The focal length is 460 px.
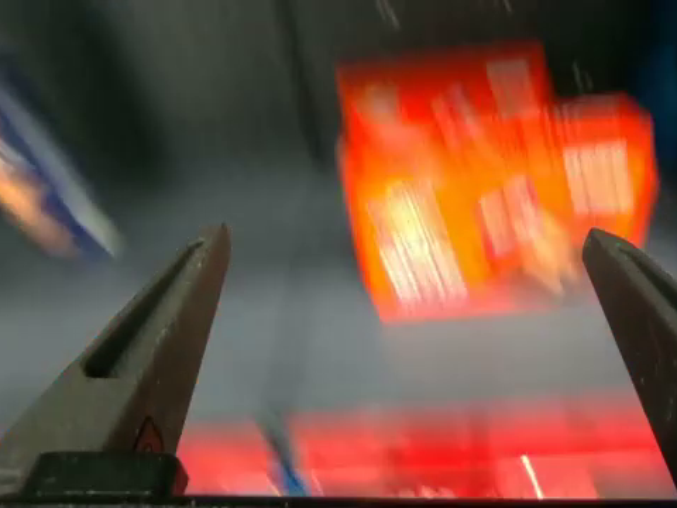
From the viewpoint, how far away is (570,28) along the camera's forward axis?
39.0 cm

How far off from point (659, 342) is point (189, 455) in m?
0.27

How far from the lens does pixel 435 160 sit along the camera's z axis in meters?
0.28

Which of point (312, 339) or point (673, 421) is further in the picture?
point (312, 339)

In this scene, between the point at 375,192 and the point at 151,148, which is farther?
the point at 151,148

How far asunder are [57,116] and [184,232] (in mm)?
199

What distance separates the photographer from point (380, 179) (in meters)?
0.28

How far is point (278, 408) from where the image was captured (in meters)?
0.28

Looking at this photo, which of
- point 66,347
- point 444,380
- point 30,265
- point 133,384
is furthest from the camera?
point 30,265

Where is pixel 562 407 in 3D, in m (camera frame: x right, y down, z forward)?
(0.122, 0.083, 0.240)

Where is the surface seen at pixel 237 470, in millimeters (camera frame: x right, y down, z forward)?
(-59, 129, 280)

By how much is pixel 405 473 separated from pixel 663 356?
8.65 inches

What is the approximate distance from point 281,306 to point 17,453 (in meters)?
0.28

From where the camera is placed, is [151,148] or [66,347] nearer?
[66,347]

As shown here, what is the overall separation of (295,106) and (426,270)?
241 mm

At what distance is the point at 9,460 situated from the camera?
2.54 inches

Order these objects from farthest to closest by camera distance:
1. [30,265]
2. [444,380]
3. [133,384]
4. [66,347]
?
[30,265] → [66,347] → [444,380] → [133,384]

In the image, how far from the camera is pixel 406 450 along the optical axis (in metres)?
0.26

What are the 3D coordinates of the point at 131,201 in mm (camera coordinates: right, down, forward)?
(-215, -55, 502)

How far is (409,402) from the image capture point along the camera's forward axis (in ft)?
0.85

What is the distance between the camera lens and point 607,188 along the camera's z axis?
0.860 ft

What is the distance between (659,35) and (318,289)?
13.40 inches

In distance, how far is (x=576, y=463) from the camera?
0.25 metres
